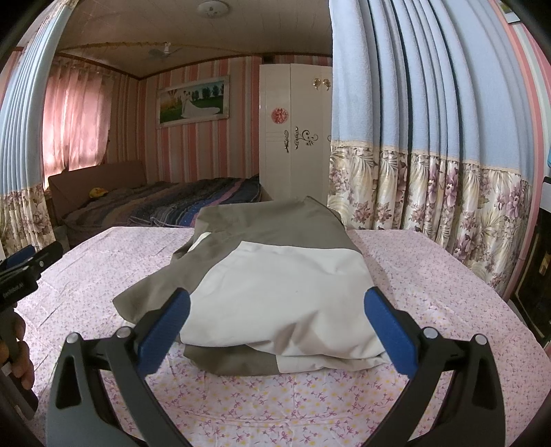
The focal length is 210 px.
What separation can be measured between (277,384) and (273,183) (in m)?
2.607

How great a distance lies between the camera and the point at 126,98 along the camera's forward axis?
2448mm

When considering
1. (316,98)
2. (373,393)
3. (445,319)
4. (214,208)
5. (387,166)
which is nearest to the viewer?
(373,393)

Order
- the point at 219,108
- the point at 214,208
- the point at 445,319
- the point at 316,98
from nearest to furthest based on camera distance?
the point at 445,319 → the point at 214,208 → the point at 316,98 → the point at 219,108

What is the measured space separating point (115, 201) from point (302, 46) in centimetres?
323.0

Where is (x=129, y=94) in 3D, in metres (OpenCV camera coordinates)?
(-2.537, -2.286, 2.485)

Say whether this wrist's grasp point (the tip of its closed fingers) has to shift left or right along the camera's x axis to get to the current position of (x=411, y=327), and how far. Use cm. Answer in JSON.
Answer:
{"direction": "right", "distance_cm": 5.3}

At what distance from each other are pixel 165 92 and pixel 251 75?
4.987 feet

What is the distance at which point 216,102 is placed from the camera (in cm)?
284.4

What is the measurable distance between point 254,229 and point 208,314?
0.699 feet

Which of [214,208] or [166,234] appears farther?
[166,234]

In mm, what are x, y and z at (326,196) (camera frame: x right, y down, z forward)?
(660, -377, 2681)

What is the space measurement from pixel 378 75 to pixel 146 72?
394.8 cm

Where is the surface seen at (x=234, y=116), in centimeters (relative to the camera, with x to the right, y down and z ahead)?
(-64.7, -169.3, 292.7)

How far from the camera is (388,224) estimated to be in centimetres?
55.8

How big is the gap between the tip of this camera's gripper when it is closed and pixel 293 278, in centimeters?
7.9

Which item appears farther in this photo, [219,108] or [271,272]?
[219,108]

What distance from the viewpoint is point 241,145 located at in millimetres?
3084

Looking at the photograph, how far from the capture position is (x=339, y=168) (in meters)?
0.592

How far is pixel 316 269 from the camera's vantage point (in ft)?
0.748

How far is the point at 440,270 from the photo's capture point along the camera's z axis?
1.083 feet

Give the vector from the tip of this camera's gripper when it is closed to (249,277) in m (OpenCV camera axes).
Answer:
(-0.027, 0.015, 0.077)

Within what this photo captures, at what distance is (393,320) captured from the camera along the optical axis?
72mm

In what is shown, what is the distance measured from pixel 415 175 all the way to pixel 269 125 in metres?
2.278

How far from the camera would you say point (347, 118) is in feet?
1.663

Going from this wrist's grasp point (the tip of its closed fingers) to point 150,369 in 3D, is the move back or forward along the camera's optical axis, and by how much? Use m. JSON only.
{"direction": "back", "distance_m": 0.075}

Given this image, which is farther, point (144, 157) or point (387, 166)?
point (144, 157)
